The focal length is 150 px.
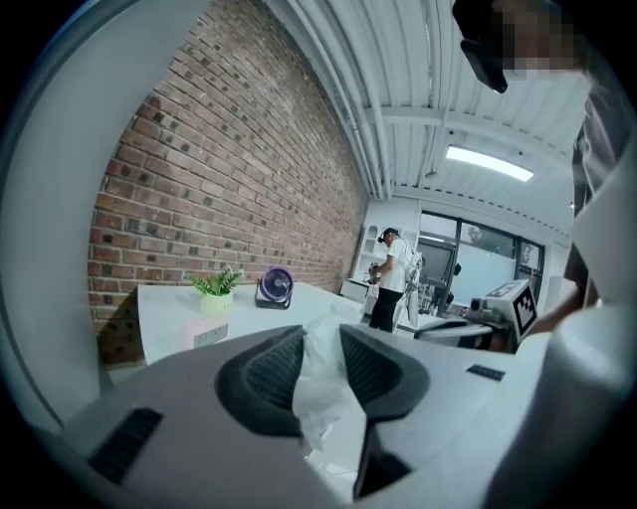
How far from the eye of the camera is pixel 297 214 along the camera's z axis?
114.2 centimetres

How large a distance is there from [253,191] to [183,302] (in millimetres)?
640

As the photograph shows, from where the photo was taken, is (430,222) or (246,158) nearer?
(246,158)

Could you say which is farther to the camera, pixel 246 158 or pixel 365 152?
pixel 365 152

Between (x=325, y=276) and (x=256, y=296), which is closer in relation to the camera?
(x=256, y=296)

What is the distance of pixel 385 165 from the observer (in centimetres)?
184.4

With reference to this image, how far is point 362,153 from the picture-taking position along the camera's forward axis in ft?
5.67

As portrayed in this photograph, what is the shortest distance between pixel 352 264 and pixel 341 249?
2.834 feet

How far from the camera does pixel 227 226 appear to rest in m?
0.68

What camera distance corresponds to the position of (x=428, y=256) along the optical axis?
279.3 cm

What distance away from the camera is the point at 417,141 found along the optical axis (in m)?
1.57

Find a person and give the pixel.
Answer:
(387,278)

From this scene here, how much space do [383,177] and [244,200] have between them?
2304mm

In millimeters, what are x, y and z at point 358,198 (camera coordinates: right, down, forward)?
(667, -950, 2381)

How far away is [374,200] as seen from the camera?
3048 millimetres

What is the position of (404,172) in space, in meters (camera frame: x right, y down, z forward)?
(1.584, -1.530, 2.354)

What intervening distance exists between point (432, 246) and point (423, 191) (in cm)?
117.1

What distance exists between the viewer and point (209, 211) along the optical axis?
0.58 meters
